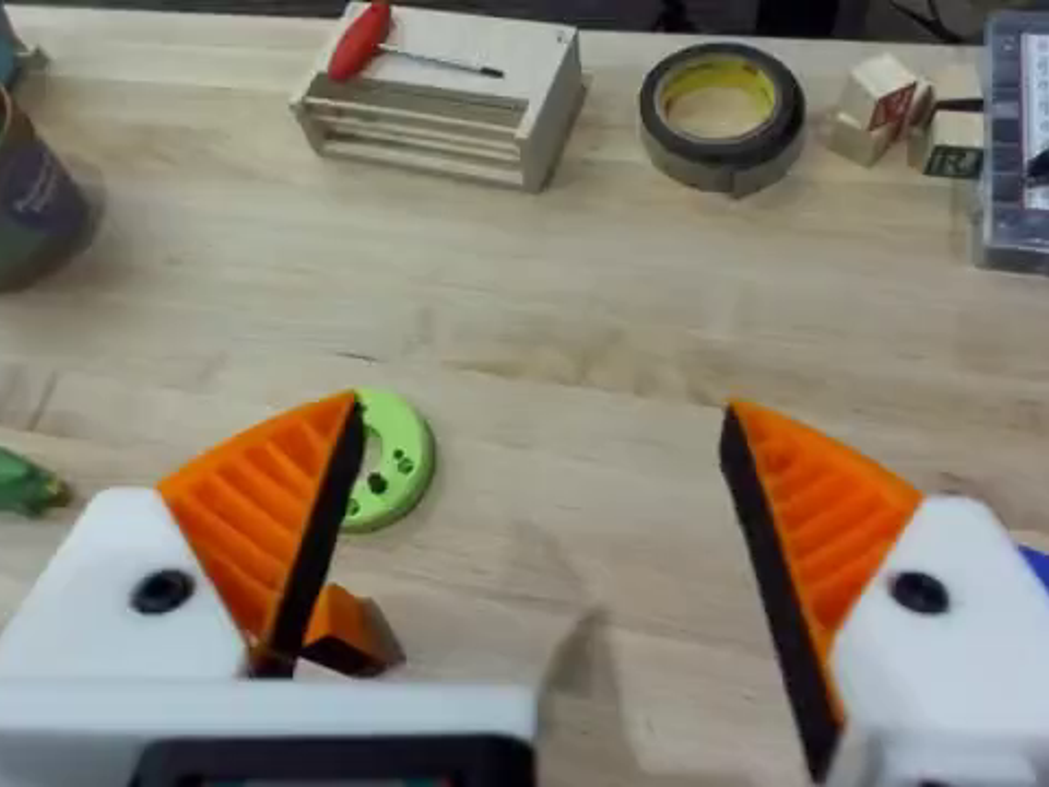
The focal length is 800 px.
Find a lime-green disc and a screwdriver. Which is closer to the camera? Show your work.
Lime-green disc: pixel (392, 484), depth ≈ 45.9 cm
Screwdriver: pixel (363, 44), depth ≈ 56.8 cm
Compare the depths: 45.9 < 56.8
Answer: lime-green disc
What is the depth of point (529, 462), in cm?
47.4
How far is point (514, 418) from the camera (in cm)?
48.9
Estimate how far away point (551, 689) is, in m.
0.415
